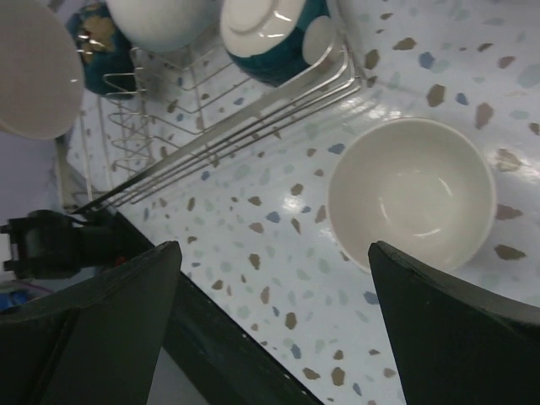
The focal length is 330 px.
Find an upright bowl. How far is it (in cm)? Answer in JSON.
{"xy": [411, 194], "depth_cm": 28.9}
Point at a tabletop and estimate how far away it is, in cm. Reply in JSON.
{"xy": [254, 219], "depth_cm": 38.7}
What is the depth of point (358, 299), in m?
0.314
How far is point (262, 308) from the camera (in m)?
0.377
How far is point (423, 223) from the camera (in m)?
0.283
